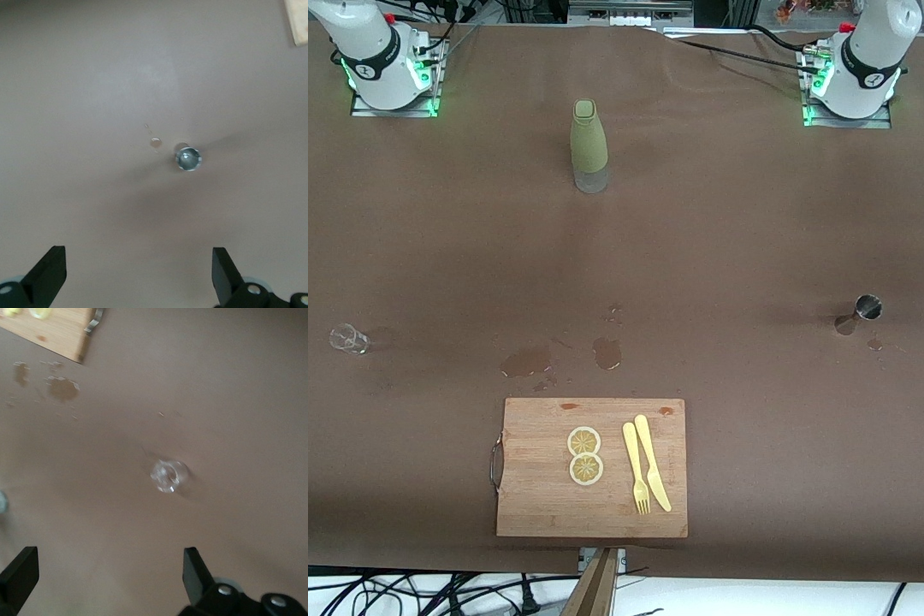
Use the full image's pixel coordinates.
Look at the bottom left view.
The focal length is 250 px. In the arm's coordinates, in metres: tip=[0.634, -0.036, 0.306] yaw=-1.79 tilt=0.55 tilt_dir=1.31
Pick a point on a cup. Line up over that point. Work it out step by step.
Cup: at (170, 475)
Where the gripper would land: (216, 482)
Gap right in the image ≈ -0.085 m
Gap up in the image ≈ 0.008 m
Image right, in the arm's axes = (cos(yaw), sin(yaw)) = (cos(-1.79), sin(-1.79)) = (-0.217, -0.976)
Image up, in the arm's axes = (-sin(yaw), cos(yaw)) = (0.976, -0.217)
Move = gap right · image right + gap up · image up = -0.085 · (-0.217, -0.976) + 0.008 · (0.976, -0.217) = (0.026, 0.081) m
New position = tip + move = (0.634, -0.036) + (0.026, 0.081) = (0.660, 0.045) m
Distance to move = √(0.026² + 0.081²) = 0.085 m
Already lined up (within 0.02 m)? 0.085 ≥ 0.02, so no
